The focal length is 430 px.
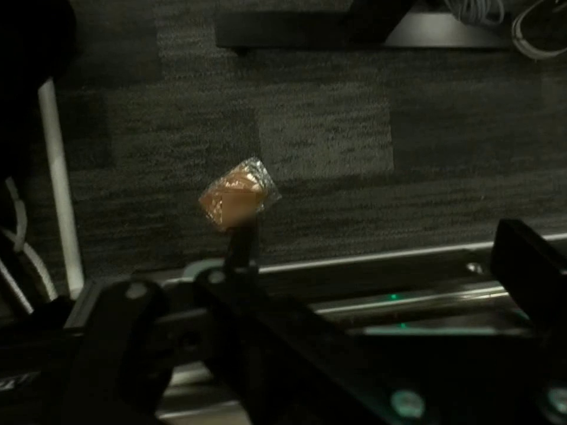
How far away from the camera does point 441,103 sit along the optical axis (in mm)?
974

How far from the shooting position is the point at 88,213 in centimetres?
98.2

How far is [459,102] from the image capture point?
97.4cm

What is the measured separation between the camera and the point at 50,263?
96.2 centimetres

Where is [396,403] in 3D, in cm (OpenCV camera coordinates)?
(1.7, 2.9, 6.6)

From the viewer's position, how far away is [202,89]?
0.966 metres

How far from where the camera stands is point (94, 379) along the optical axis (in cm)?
8.0

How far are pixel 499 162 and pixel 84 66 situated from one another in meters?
0.954

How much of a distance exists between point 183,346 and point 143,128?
92.8 cm

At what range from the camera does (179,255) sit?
0.987 metres

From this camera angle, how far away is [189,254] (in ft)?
3.237

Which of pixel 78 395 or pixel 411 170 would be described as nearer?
pixel 78 395

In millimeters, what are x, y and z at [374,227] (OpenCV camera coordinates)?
(209, 35, 990)

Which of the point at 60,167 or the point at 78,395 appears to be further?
the point at 60,167

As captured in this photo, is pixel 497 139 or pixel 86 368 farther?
pixel 497 139

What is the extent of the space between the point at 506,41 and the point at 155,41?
2.526 feet

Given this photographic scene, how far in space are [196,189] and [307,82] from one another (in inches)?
13.51

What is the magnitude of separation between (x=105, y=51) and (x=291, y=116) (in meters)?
0.427

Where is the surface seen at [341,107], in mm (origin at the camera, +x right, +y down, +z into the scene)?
(131, -238, 973)

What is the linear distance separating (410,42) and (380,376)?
99.3cm

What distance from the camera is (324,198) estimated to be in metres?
0.986
